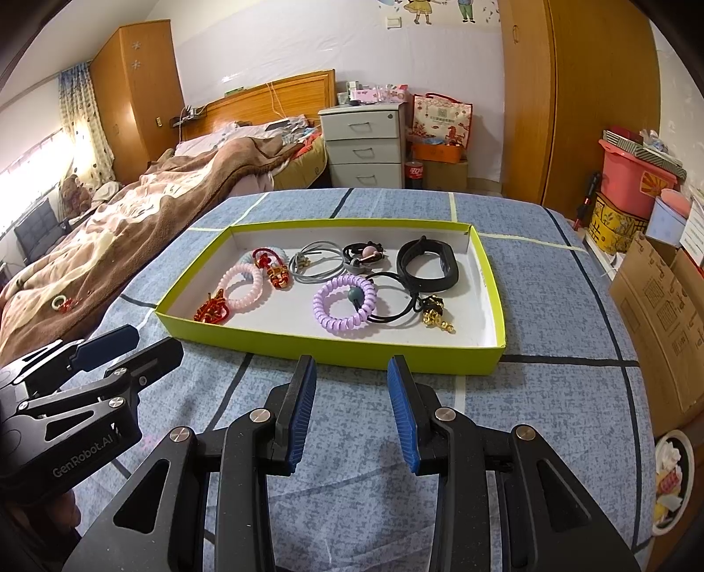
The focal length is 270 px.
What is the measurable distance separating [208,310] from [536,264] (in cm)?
32.7

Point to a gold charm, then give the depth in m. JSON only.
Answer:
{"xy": [436, 315], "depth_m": 0.193}

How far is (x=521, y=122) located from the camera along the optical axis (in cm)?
92.0

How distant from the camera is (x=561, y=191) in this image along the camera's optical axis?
75.1cm

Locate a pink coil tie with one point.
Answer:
[241,287]

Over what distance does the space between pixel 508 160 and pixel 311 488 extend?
65.83 inches

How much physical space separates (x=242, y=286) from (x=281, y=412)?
0.207 m

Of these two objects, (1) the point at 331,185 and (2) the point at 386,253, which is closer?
(2) the point at 386,253

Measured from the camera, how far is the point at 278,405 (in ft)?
0.269

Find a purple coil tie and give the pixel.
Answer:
[342, 304]

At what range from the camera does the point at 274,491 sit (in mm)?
117

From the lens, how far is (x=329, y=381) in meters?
0.173

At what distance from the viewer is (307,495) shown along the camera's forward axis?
11.6cm

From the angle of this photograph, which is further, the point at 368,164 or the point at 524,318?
the point at 368,164

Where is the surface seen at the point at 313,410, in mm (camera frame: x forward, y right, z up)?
(158, -24, -78)

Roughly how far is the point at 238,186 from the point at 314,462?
82.3cm

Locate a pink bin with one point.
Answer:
[634,180]

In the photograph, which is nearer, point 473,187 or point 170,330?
point 170,330

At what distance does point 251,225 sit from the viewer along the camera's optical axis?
0.976 feet

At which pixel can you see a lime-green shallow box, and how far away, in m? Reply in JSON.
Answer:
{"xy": [335, 344], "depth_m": 0.161}

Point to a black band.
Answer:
(427, 263)

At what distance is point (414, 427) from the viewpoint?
71 millimetres

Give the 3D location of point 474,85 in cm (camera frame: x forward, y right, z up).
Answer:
(117.2, 73.1, 120.7)
